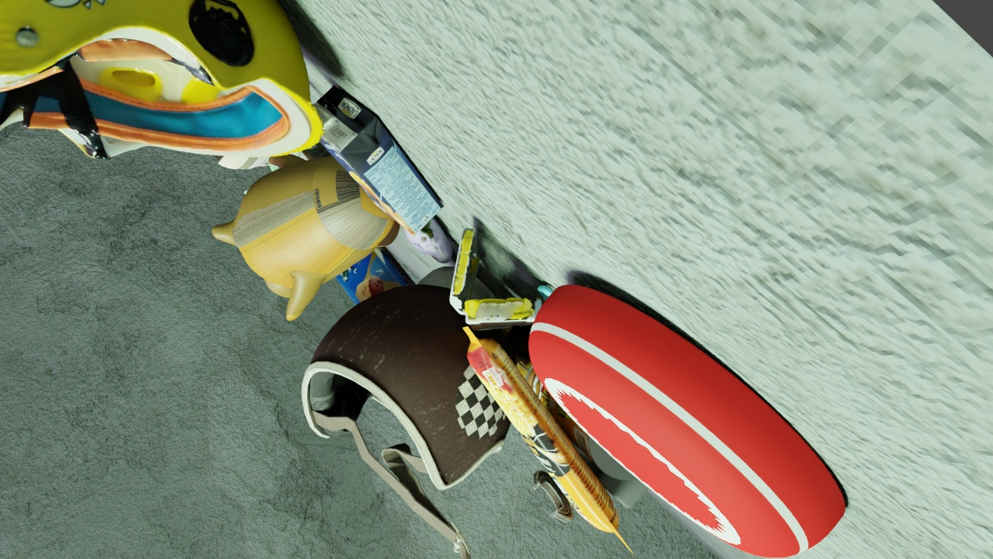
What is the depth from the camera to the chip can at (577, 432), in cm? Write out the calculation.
Edges: (517, 363), (626, 481)
Physical size across the view ≈ 15.7 cm
Size in pixels = √((626 − 517)² + (481 − 363)²) = 161 px
Focal length ≈ 710 px
Distance = focal length × physical size ÷ size in pixels = 710 × 15.7 ÷ 161 = 69.2 cm
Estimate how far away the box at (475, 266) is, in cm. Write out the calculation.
Edges: (462, 238), (533, 322)
Physical size across the view ≈ 9.9 cm
Size in pixels = √((533 − 462)² + (322 − 238)²) = 110 px
Distance = focal length × physical size ÷ size in pixels = 710 × 9.9 ÷ 110 = 63.9 cm
